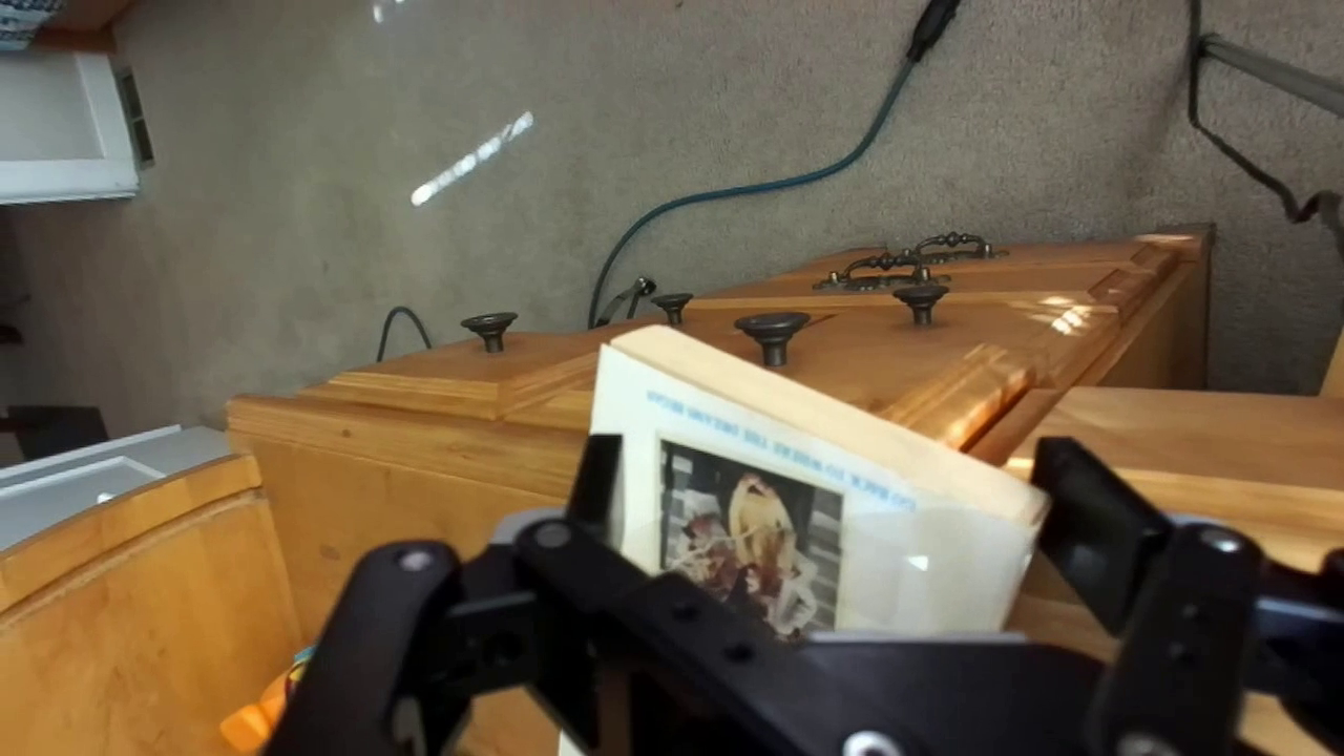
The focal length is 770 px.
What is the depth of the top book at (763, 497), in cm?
17.0
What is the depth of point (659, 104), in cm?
112.9
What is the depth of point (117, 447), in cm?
288.8
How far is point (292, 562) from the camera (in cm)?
40.6
